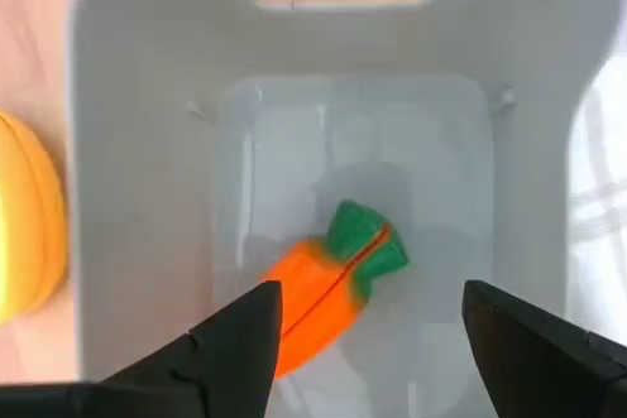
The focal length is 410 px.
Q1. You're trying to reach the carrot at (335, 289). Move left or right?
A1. left

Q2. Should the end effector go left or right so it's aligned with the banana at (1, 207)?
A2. left

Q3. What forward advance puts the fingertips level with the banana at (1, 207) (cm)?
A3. 5.4

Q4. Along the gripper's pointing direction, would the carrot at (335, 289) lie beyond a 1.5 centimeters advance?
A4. yes

